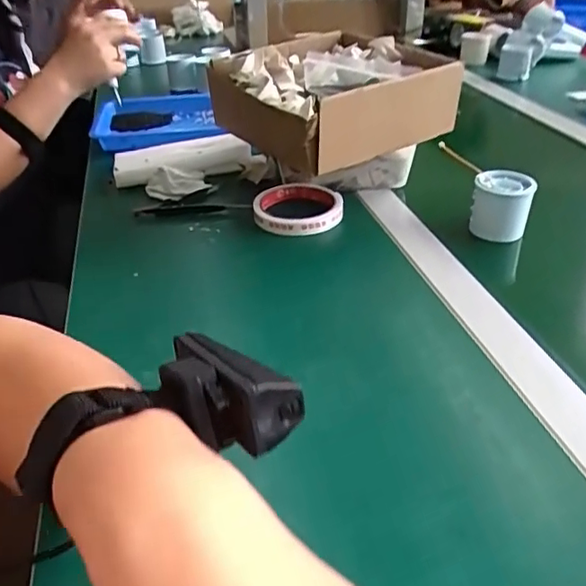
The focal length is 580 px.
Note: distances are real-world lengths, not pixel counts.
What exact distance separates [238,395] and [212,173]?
48.7 centimetres

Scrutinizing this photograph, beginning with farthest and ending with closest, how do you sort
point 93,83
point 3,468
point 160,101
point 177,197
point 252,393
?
point 160,101, point 93,83, point 177,197, point 3,468, point 252,393

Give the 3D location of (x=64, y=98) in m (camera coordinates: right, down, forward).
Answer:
(-0.282, -0.240, 0.709)

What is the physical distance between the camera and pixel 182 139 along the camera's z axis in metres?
0.731

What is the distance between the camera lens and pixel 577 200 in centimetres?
143.3

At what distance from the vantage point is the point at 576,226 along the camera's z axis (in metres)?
1.487

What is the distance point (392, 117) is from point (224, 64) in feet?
0.627

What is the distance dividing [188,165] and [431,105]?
279mm

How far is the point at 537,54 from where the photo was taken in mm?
1108

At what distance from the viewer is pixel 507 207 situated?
0.545 m

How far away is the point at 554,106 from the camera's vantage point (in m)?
1.210

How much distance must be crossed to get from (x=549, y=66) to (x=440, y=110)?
2.463ft

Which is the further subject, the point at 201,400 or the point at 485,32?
the point at 485,32

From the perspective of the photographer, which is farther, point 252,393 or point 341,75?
point 341,75

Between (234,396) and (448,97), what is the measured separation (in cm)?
43.8

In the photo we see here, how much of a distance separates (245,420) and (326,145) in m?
0.340

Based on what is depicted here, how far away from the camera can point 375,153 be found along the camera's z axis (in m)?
0.556

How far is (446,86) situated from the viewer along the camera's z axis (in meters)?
0.549

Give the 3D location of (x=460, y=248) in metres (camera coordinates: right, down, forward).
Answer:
(0.172, -0.046, 0.590)

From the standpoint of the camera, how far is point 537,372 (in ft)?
1.924

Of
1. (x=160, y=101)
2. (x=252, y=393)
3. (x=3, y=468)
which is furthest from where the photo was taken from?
(x=160, y=101)

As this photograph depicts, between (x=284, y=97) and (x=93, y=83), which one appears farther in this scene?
(x=93, y=83)

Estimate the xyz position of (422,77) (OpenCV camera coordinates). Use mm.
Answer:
(119, -198, 528)
